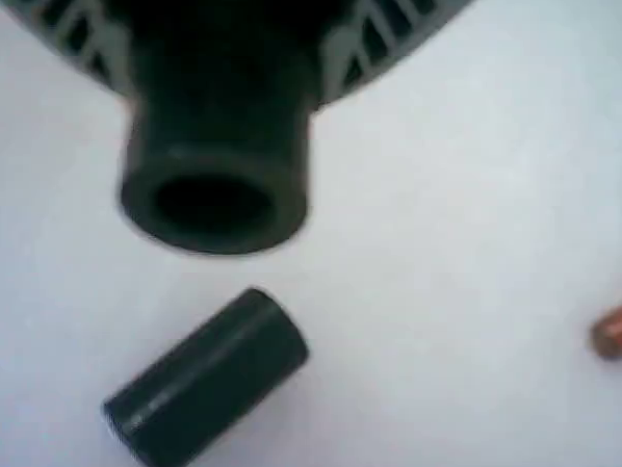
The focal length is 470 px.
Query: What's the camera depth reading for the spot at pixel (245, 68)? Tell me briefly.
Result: Roughly 6cm.
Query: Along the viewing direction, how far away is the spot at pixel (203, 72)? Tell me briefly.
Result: Maybe 6cm.
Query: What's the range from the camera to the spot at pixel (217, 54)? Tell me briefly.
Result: Around 6cm.
